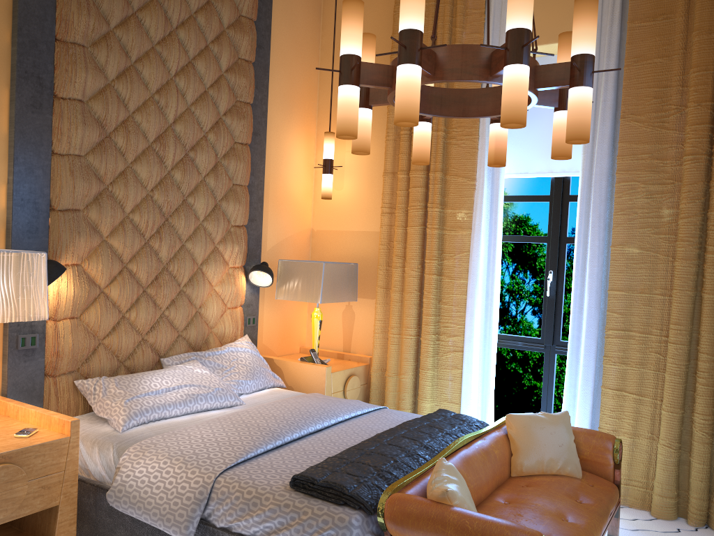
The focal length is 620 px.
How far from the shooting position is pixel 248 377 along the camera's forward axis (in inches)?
160

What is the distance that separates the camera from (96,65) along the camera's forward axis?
11.1 feet

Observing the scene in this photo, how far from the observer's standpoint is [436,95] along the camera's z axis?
2.84m

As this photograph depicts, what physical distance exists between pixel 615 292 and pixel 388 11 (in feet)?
9.15

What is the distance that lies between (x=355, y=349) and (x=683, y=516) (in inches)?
100

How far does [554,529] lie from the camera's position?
8.36ft

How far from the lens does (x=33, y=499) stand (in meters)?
2.58

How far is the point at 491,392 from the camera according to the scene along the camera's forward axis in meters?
4.39

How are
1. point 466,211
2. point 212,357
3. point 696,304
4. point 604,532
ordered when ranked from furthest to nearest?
point 466,211 > point 212,357 > point 696,304 > point 604,532

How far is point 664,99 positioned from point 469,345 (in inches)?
78.4

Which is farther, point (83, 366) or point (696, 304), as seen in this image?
point (696, 304)

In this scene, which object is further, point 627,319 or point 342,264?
point 342,264

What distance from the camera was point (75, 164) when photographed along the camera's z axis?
3298 millimetres

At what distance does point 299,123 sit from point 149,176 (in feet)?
5.57

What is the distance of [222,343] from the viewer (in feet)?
14.4

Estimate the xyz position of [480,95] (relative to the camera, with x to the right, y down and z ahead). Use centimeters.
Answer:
(56, -84, 282)

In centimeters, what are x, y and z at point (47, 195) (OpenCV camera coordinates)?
(-161, -44, 322)

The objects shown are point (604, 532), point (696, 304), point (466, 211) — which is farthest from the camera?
point (466, 211)

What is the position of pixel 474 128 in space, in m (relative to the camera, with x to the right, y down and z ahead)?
(0.83, -1.07, 4.37)

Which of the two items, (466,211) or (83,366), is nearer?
(83,366)

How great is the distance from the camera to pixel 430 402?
4512 millimetres

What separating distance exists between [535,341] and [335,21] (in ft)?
9.66

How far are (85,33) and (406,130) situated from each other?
7.34 feet
